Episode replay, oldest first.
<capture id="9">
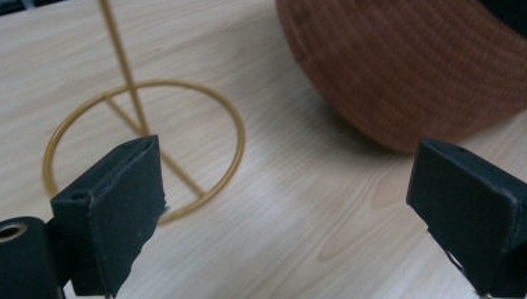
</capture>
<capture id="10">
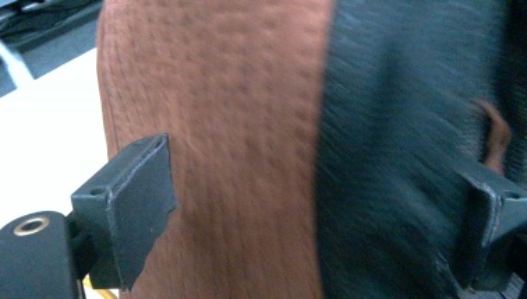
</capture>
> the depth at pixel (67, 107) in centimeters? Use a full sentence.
In this image, the depth of pixel (67, 107) is roughly 34.5 centimeters.
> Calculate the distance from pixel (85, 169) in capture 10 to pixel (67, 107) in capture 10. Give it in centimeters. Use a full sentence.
In the real scene, pixel (85, 169) in capture 10 and pixel (67, 107) in capture 10 are separated by 9.9 centimeters, point to point.
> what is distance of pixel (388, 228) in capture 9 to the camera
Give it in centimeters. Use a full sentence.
The picture puts pixel (388, 228) in capture 9 at a depth of 21.3 centimeters.
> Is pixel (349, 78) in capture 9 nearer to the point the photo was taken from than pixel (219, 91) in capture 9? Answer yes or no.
Yes
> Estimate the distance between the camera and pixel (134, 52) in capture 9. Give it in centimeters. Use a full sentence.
The z-distance from the camera to pixel (134, 52) in capture 9 is 34.3 centimeters.
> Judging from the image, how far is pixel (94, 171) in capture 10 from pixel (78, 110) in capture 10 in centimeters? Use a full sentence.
From pixel (94, 171) in capture 10 to pixel (78, 110) in capture 10 it is 9.3 centimeters.
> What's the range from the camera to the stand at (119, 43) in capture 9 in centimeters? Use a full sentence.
From the lens, the stand at (119, 43) in capture 9 is about 19.1 centimeters away.
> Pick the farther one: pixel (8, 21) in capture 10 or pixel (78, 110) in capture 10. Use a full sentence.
Looking at pixel (8, 21) in capture 10 and pixel (78, 110) in capture 10, the one further back is pixel (8, 21) in capture 10.
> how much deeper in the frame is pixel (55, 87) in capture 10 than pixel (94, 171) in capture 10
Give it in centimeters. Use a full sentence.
The depth of pixel (55, 87) in capture 10 exceeds that of pixel (94, 171) in capture 10 by 7.3 centimeters.
